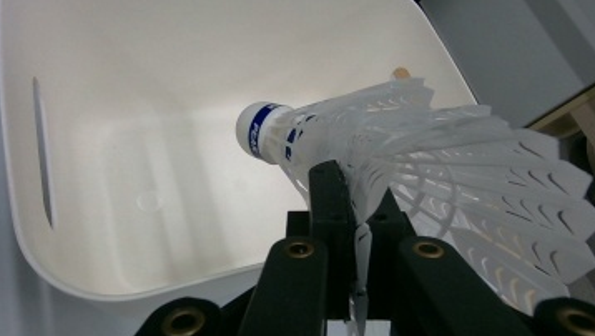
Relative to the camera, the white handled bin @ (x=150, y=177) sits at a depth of 29.0 centimeters.
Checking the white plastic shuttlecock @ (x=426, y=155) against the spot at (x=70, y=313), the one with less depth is the white plastic shuttlecock @ (x=426, y=155).
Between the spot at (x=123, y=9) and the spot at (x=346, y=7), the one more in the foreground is the spot at (x=123, y=9).
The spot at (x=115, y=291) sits 24.7 centimeters from the camera.
